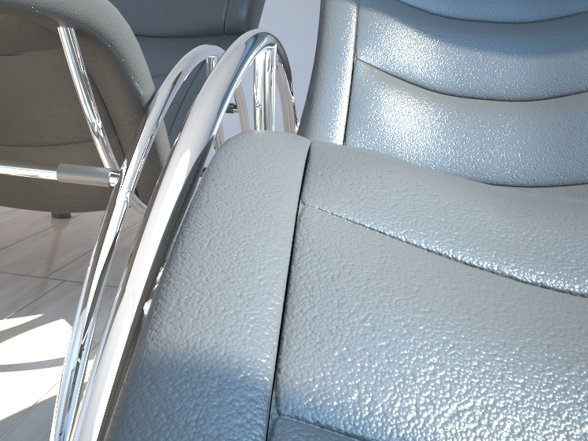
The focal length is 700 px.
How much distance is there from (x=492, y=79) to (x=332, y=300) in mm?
1102

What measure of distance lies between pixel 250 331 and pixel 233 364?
2 cm

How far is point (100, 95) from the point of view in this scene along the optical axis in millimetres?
1230

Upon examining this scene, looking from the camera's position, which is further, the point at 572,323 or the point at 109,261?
the point at 109,261

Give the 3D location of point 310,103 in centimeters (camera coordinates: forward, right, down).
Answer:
(132, 3, -22)

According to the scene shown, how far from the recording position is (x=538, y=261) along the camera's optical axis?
48 centimetres

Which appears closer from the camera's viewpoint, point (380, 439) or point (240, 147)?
point (380, 439)

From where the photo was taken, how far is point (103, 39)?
1.03m

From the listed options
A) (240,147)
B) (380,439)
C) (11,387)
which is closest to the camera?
(380,439)

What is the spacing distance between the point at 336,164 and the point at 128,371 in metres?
0.26

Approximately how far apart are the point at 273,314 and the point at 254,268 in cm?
4

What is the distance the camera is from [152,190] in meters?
1.49

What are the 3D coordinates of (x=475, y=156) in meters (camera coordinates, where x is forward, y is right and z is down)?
(1.30, 0.33, -0.12)

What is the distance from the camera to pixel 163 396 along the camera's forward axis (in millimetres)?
320

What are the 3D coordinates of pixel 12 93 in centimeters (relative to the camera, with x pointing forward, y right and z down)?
(119, -49, -22)

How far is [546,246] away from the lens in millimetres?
498

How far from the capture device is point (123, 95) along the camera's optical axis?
1.20 metres

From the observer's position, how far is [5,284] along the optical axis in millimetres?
1843

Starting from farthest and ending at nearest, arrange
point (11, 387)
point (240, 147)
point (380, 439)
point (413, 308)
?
1. point (11, 387)
2. point (240, 147)
3. point (413, 308)
4. point (380, 439)

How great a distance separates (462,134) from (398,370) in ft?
3.36

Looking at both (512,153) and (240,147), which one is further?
(512,153)

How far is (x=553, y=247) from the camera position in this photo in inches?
19.6

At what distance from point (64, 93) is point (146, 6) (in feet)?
3.71
